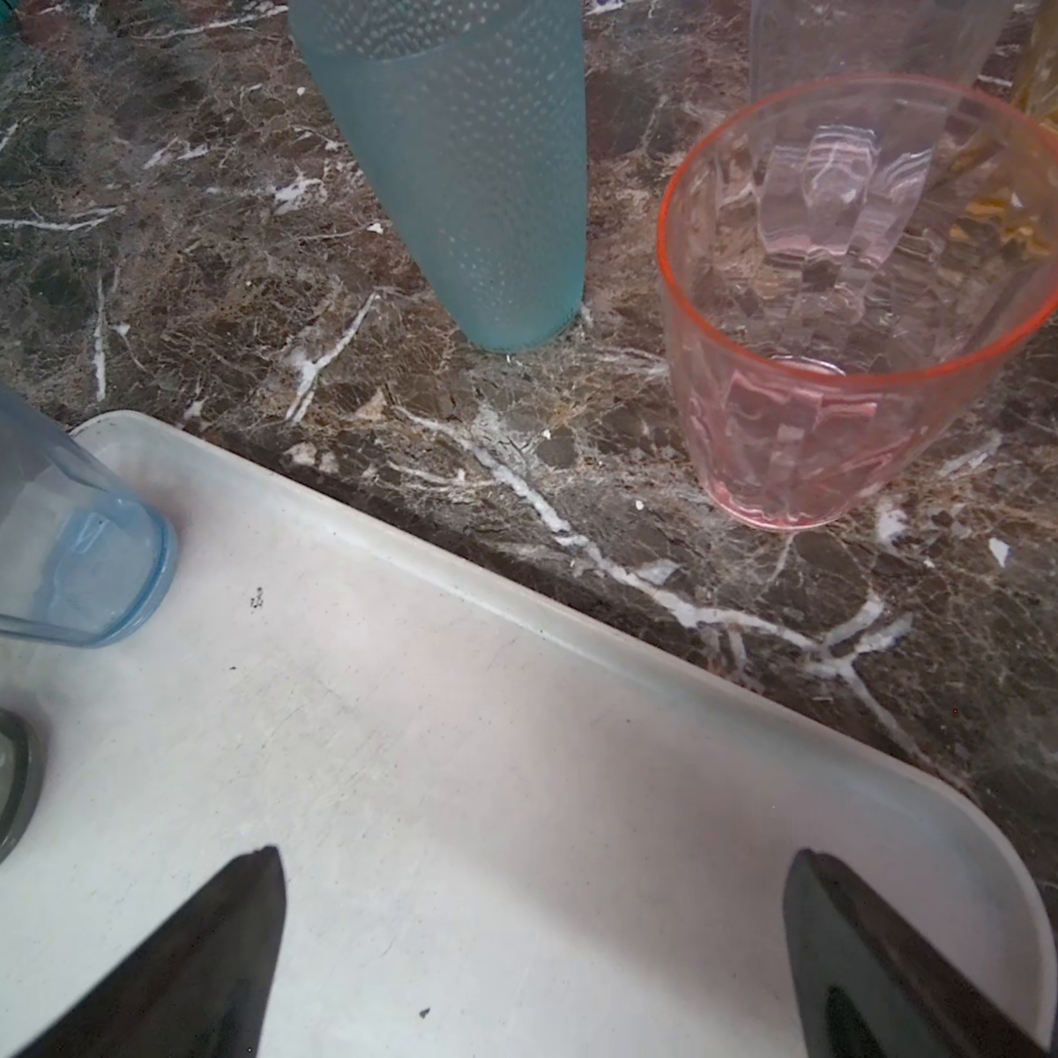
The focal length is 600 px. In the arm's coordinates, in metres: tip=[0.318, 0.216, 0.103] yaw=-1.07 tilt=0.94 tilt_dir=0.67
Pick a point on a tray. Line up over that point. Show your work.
Tray: pixel (539, 809)
Spot straight below the gripper: (587, 873)
Offset right in the picture ~ -0.014 m
Offset up in the picture ~ 0.017 m
Picture right, in the arm's axes = (cos(yaw), sin(yaw)) = (cos(-1.07), sin(-1.07)) = (0.480, -0.877)
Picture up, in the arm's axes = (-sin(yaw), cos(yaw)) = (0.877, 0.480)
Move = offset right * picture right + offset up * picture up = -0.014 * (0.480, -0.877) + 0.017 * (0.877, 0.480) = (0.008, 0.020) m
Goal = tip + move = (0.318, 0.216) + (0.008, 0.020) = (0.326, 0.236) m
Distance to move = sqrt(0.008**2 + 0.020**2) = 0.022 m
Lined up already (within 0.02 m)? 0.022 >= 0.02, so no
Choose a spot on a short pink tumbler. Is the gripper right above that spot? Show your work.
Short pink tumbler: pixel (874, 218)
Spot straight below the gripper: (587, 873)
Offset right in the picture ~ 0.093 m
Offset up in the picture ~ 0.149 m
Picture right, in the arm's axes = (cos(yaw), sin(yaw)) = (cos(-1.07), sin(-1.07)) = (0.480, -0.877)
Picture up, in the arm's axes = (-sin(yaw), cos(yaw)) = (0.877, 0.480)
Move = offset right * picture right + offset up * picture up = 0.093 * (0.480, -0.877) + 0.149 * (0.877, 0.480) = (0.175, -0.010) m
Goal = tip + move = (0.318, 0.216) + (0.175, -0.010) = (0.493, 0.206) m
Distance to move = sqrt(0.175**2 + (-0.010)**2) = 0.175 m
Lined up (within 0.02 m)? 0.175 >= 0.02, so no
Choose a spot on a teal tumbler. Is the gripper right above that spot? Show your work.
Teal tumbler: pixel (450, 82)
Spot straight below the gripper: (587, 873)
Offset right in the picture ~ -0.013 m
Offset up in the picture ~ 0.166 m
Picture right, in the arm's axes = (cos(yaw), sin(yaw)) = (cos(-1.07), sin(-1.07)) = (0.480, -0.877)
Picture up, in the arm's axes = (-sin(yaw), cos(yaw)) = (0.877, 0.480)
Move = offset right * picture right + offset up * picture up = -0.013 * (0.480, -0.877) + 0.166 * (0.877, 0.480) = (0.139, 0.091) m
Goal = tip + move = (0.318, 0.216) + (0.139, 0.091) = (0.457, 0.307) m
Distance to move = sqrt(0.139**2 + 0.091**2) = 0.166 m
Lined up (within 0.02 m)? 0.166 >= 0.02, so no
